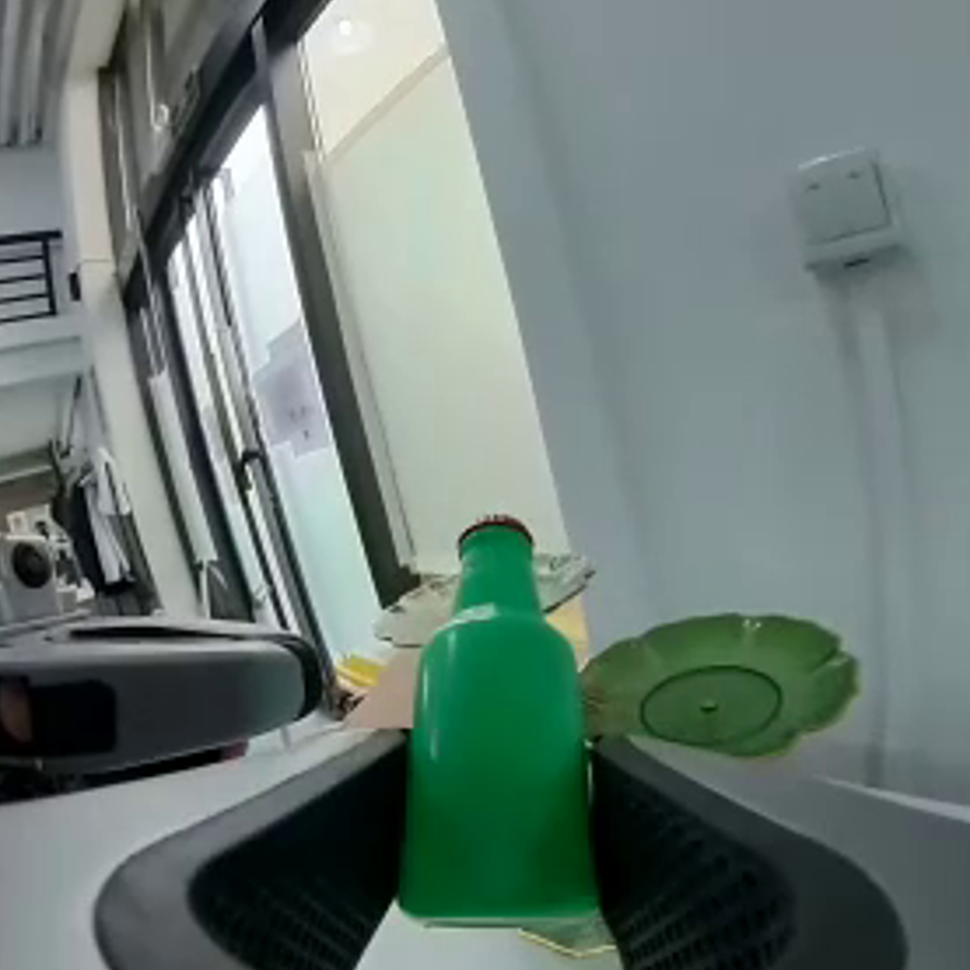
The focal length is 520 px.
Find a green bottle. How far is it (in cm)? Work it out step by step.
Position in the image: (495, 751)
Edges: (411, 735), (583, 735)
Size in the image = 583 - 411 = 172 px
Physical size ≈ 3.3 cm
Distance = focal length · physical size / size in the image = 520 · 3.3 / 172 = 10.0 cm
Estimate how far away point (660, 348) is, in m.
0.53
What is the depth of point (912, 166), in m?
0.33
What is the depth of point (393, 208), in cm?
124.0
